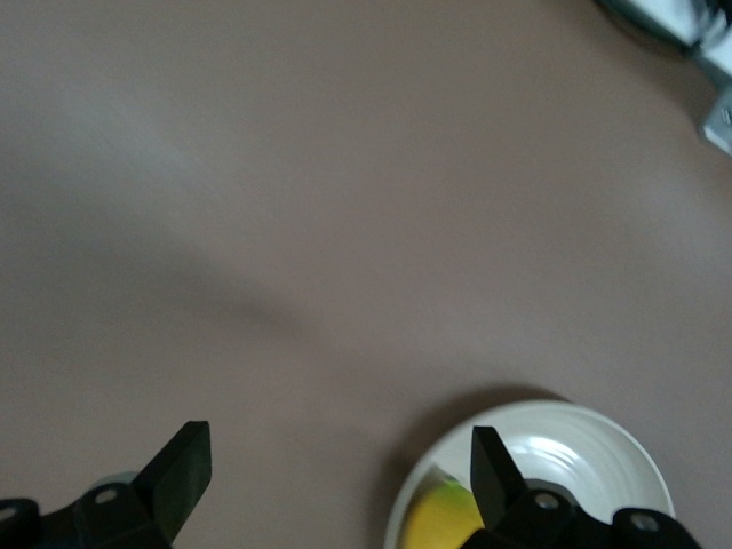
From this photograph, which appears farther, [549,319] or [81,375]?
[549,319]

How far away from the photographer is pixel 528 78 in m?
0.28

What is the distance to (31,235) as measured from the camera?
23.2 centimetres

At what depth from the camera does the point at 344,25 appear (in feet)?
0.84

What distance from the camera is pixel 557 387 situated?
0.28m

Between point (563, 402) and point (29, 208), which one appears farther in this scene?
point (563, 402)

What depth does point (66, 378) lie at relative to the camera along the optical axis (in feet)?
0.76

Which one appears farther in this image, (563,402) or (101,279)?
(563,402)

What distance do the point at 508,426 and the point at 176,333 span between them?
200 mm

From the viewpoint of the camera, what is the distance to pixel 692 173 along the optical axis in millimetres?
294

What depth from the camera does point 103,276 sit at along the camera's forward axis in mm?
237

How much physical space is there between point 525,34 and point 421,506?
294mm

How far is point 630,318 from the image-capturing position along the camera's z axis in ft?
0.93

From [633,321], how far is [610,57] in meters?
0.17

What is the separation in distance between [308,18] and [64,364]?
0.764 ft

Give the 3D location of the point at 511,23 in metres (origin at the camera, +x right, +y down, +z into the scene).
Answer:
(0.089, -0.160, 0.275)

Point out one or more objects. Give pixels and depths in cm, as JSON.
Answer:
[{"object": "beige plate", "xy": [583, 452], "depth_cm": 27.3}, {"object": "lemon", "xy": [440, 520], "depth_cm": 24.7}]

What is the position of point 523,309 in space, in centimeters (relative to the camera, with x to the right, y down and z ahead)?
(9.5, 1.8, 27.3)
